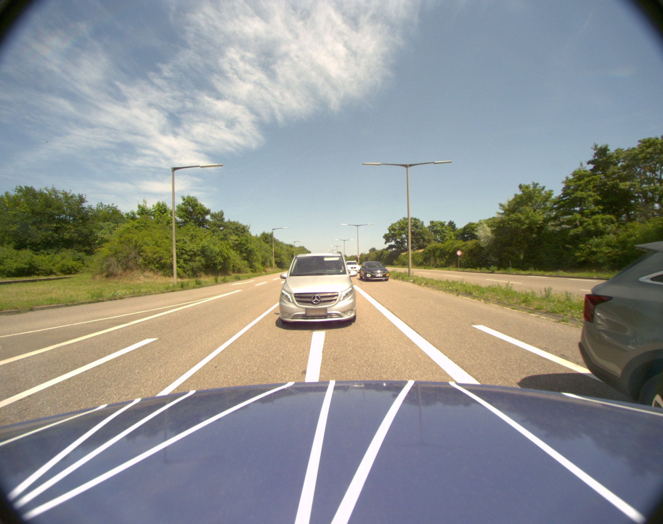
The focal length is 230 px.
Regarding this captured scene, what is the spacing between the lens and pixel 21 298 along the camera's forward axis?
12.3 metres

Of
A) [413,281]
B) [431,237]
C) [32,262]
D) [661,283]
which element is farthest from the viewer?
[431,237]

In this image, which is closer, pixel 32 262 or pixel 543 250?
pixel 543 250

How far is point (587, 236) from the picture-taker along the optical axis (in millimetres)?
19017

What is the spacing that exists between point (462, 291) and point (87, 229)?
53272 mm

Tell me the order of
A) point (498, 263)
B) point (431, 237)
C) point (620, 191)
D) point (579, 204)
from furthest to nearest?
point (431, 237)
point (498, 263)
point (579, 204)
point (620, 191)

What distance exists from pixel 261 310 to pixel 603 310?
832 cm

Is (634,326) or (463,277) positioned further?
(463,277)

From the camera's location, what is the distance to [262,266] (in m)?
41.3

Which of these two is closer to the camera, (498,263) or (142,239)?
(142,239)

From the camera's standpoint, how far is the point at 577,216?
18977 mm

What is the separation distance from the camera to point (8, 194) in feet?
109

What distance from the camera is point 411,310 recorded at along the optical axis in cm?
773

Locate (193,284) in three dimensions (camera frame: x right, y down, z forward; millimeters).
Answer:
(-11657, 1654, 19525)

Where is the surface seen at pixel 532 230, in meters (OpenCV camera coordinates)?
(19.46, -3.32, 22.71)

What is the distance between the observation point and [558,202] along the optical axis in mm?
21238

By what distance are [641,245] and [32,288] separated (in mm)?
43135

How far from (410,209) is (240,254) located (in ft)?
81.8

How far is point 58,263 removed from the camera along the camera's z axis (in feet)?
103

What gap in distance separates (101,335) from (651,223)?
30.8 metres

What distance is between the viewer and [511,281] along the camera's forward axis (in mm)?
15459

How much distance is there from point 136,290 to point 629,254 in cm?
3306

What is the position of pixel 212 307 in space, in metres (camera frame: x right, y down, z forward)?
(-4.99, 1.77, 9.63)
